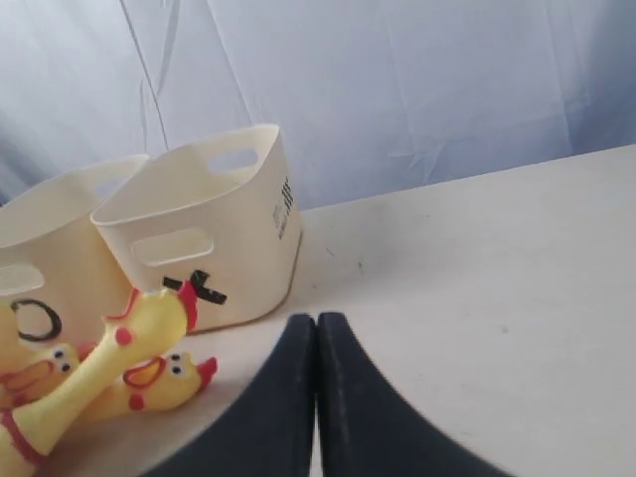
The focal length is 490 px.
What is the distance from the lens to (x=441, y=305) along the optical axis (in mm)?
446

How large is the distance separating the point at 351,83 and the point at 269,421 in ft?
2.380

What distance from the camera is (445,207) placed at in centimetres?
61.1

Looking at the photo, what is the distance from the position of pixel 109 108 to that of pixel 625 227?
0.774 metres

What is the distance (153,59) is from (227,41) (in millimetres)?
128

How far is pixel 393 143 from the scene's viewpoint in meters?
0.792

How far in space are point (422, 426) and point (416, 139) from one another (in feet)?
2.437

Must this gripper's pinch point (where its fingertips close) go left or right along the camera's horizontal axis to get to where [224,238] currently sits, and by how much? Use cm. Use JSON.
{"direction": "left", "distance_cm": 8.4}

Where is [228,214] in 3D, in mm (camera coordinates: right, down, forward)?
(-80, -3, 440)

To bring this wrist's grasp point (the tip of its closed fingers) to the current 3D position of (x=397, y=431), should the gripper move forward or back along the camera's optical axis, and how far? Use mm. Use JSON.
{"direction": "back", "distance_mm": 51}

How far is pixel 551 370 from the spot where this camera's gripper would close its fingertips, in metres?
0.296

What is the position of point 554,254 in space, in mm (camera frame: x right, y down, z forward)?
(225, 36, 467)

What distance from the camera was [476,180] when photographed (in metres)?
0.651

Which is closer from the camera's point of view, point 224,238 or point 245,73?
point 224,238

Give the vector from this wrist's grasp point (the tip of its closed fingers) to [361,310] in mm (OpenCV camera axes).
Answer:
(44, 58, 353)

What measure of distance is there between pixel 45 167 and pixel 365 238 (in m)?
0.676

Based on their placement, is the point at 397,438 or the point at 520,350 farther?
the point at 520,350

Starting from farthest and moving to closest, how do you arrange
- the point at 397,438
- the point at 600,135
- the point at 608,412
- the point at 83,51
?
the point at 83,51, the point at 600,135, the point at 608,412, the point at 397,438

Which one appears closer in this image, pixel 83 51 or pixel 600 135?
pixel 600 135

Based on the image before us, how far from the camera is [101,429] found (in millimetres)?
428

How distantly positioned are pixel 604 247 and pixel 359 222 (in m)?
0.279

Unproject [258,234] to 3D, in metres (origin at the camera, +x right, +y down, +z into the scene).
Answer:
(-0.056, 0.016, 0.473)

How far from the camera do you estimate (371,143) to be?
797 mm

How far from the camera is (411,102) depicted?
756mm

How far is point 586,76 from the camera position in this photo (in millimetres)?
703

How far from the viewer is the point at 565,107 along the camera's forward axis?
2.385 feet

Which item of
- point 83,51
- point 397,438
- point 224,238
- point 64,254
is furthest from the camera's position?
point 83,51
